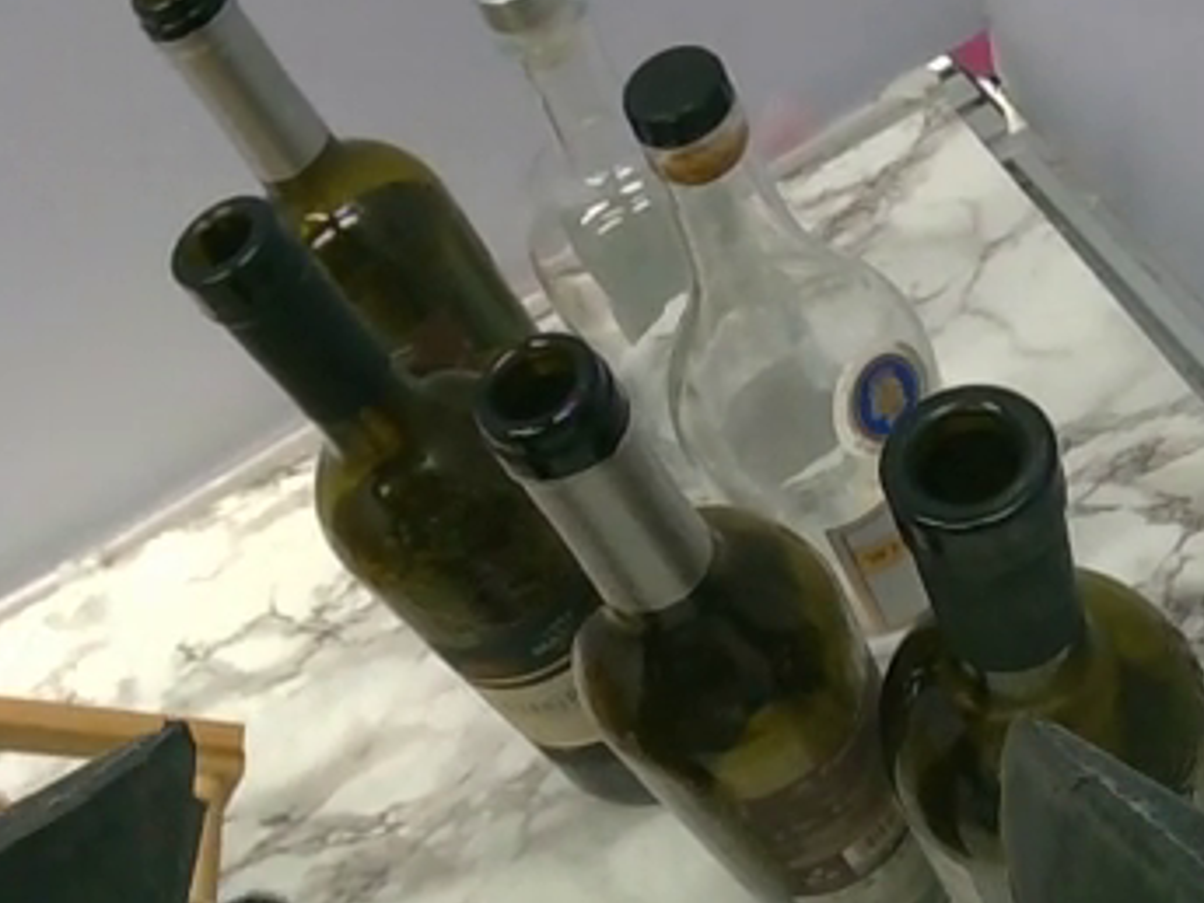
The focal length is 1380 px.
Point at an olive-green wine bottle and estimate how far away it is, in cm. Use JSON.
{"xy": [1030, 635], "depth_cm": 25.5}
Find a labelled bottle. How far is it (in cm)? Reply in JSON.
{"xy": [796, 365], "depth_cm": 42.5}
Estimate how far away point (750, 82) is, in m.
0.685
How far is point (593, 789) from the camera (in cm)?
55.0
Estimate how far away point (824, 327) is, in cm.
42.0
